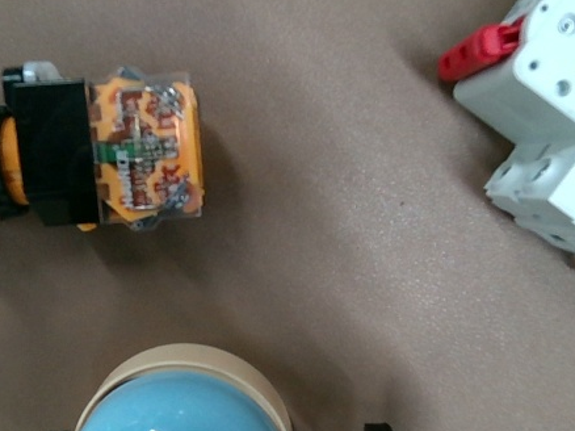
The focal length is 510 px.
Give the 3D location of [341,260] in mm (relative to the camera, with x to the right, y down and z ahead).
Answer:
(15, 13, 145)

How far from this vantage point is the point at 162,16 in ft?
0.45

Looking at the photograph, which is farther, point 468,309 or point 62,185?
point 468,309

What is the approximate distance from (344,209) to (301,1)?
56mm

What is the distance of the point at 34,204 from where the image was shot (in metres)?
0.11

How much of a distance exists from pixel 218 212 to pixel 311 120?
0.04 metres

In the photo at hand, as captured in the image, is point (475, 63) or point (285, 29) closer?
point (475, 63)

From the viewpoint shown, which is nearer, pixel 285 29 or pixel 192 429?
pixel 192 429

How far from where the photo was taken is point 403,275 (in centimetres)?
14.6

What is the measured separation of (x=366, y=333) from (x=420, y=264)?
0.082 feet

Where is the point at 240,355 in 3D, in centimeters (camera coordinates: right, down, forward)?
(-1.4, 4.1, 14.7)

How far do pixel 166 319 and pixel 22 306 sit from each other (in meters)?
0.04

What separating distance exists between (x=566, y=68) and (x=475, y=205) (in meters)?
0.04

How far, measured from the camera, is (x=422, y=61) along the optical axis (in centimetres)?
14.1

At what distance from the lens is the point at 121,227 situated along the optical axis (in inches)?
5.58

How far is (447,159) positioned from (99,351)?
0.373 feet

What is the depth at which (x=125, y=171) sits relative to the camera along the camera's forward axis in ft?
0.37

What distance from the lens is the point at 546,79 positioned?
10.9 centimetres

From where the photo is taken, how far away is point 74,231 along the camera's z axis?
0.463ft

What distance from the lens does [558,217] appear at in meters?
0.12

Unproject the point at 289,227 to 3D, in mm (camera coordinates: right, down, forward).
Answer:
(0, 4, 144)
